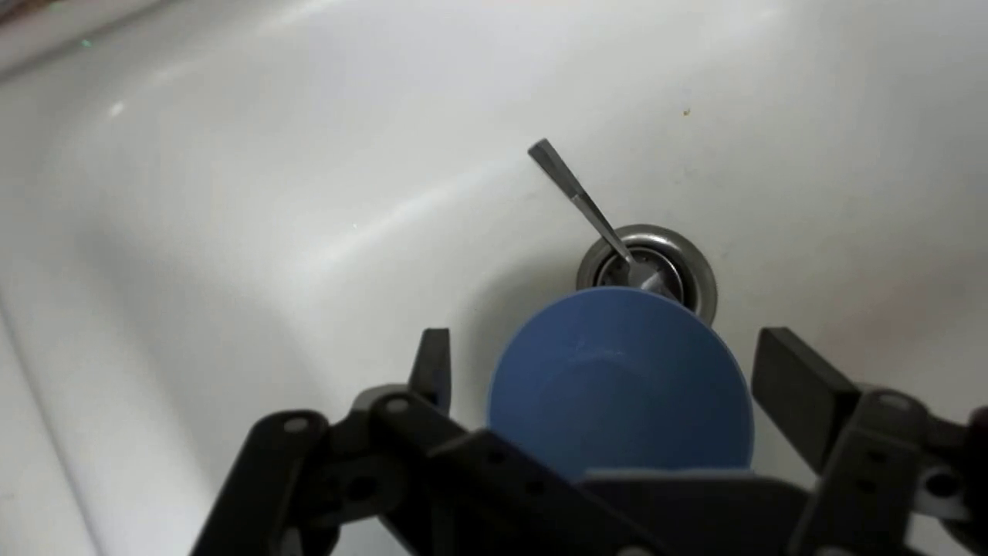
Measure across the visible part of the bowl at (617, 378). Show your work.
Physical size ≈ 16.2 cm
Edge pixels: (490, 388), (742, 373)
Apparent size = √((742 − 490)² + (388 − 373)²) = 252 px
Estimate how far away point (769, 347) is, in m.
0.152
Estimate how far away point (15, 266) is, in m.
0.243
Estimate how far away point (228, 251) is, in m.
0.358
